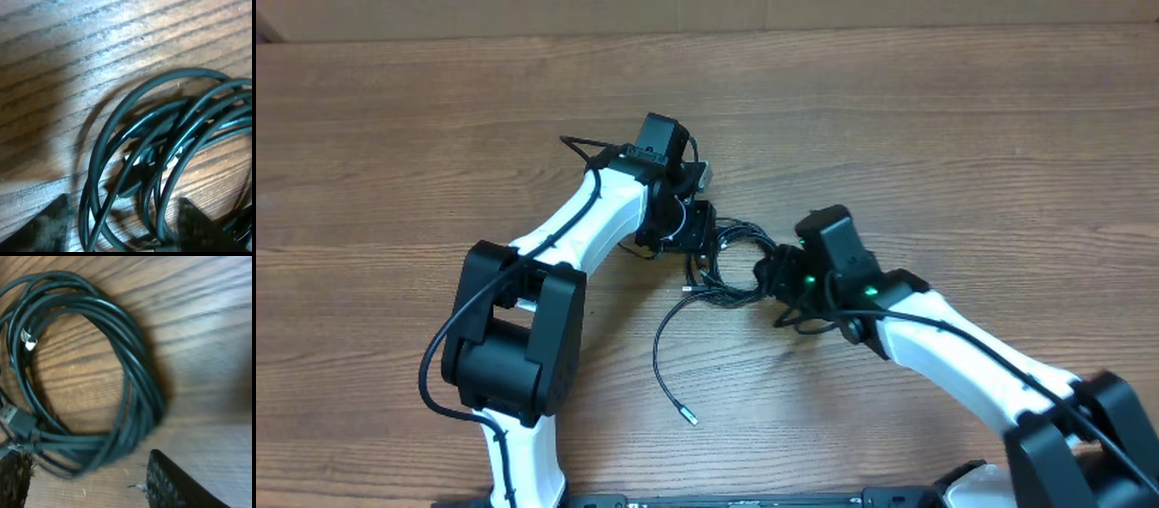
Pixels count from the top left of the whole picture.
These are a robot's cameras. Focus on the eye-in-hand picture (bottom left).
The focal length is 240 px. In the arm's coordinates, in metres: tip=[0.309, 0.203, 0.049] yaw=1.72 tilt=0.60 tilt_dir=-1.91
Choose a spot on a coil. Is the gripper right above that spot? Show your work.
Coil: at (143, 384)
Where the gripper would land: (135, 423)
Error right in the picture ~ 0.004 m
Error up in the picture ~ 0.023 m
Picture right, in the arm's axes = (cos(yaw), sin(yaw)) = (cos(1.72), sin(1.72)) = (-0.149, 0.989)
Picture up, in the arm's axes = (-sin(yaw), cos(yaw)) = (-0.989, -0.149)
Move = error right * picture right + error up * picture up = 0.004 * (-0.149, 0.989) + 0.023 * (-0.989, -0.149) = (-0.023, 0.001) m
New position = tip + move = (0.309, 0.203) + (-0.023, 0.001) = (0.286, 0.204) m
Length of the move = sqrt((-0.023)**2 + 0.001**2) = 0.023 m
Lined up (within 0.02 m)? 0.023 >= 0.02, so no
